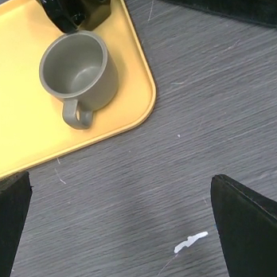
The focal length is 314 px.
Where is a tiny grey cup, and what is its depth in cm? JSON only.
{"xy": [76, 71], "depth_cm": 31.9}
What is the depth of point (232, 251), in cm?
12.1
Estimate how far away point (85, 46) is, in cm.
29.4
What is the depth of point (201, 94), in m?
0.290
